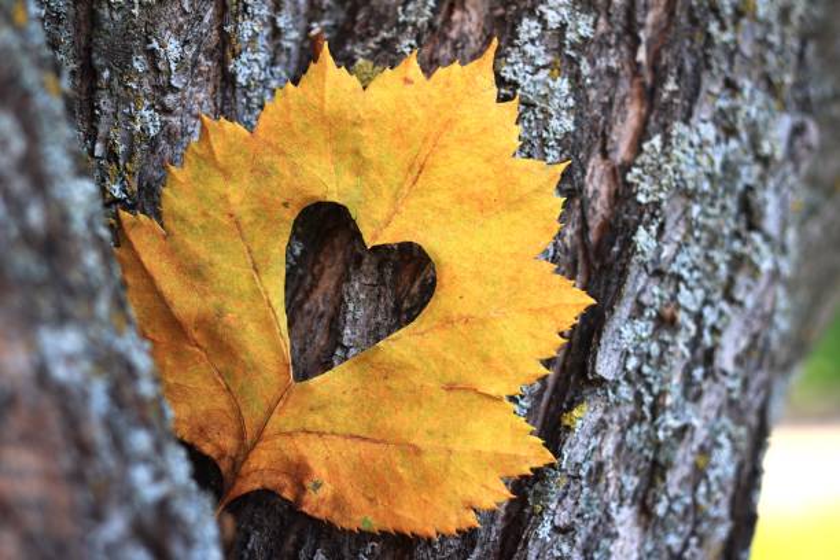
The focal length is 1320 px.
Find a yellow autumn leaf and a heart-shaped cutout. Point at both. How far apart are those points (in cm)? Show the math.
Yellow autumn leaf: pixel (413, 378), depth ≈ 26.3 cm
Heart-shaped cutout: pixel (347, 288), depth ≈ 28.4 cm
Gap in the image plane ≈ 2.3 cm
Depth gap = 28.4 − 26.3 = 2.1 cm
Total distance = √(gap in the image plane² + depth gap²) = √(2.3² + 2.1²) = 3.1 cm
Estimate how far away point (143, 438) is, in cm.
21.0
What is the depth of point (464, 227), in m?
0.263
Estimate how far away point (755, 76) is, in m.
0.320
